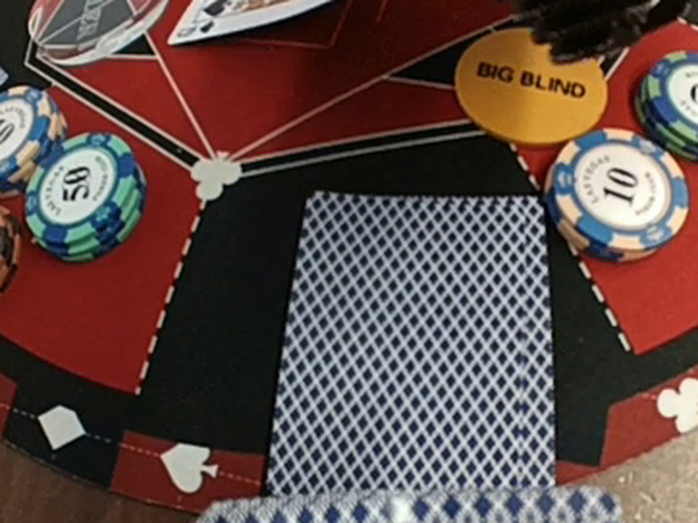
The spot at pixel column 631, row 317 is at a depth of 16 cm.
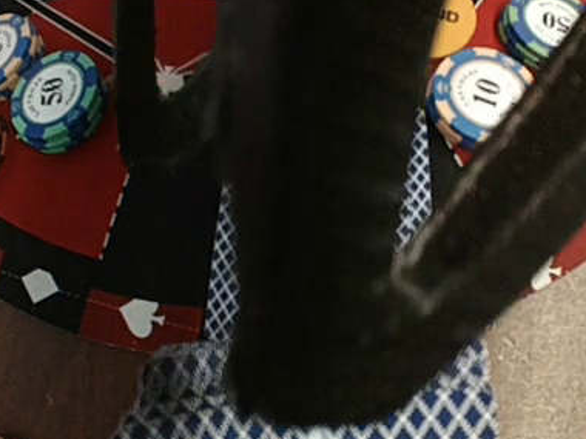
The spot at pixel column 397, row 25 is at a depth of 3 cm.
